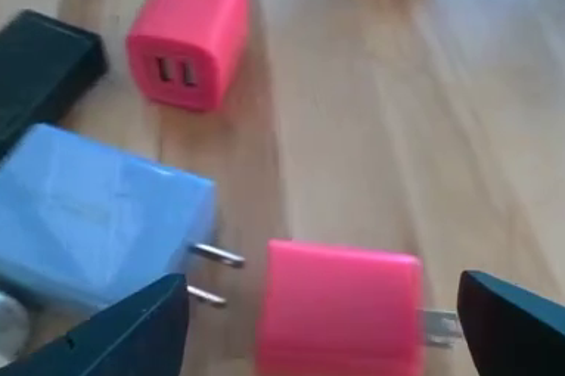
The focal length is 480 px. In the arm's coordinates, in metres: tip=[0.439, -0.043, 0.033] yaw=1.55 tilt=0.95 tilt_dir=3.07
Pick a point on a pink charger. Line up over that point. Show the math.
Pink charger: pixel (340, 313)
Where the gripper would land: (326, 307)
Gap right in the image ≈ 0.003 m
Gap up in the image ≈ -0.001 m
Image right, in the arm's axes = (cos(yaw), sin(yaw)) = (cos(1.55), sin(1.55)) = (0.021, 1.000)
Image up, in the arm's axes = (-sin(yaw), cos(yaw)) = (-1.000, 0.021)
Move = gap right × image right + gap up × image up = 0.003 × (0.021, 1.000) + (-0.001) × (-1.000, 0.021) = (0.001, 0.003) m
Goal = tip + move = (0.439, -0.043) + (0.001, 0.003) = (0.440, -0.040) m
Distance to move = √(0.001² + 0.003²) = 0.003 m
Lined up before moving (within 0.02 m)? 0.003 < 0.02, so yes
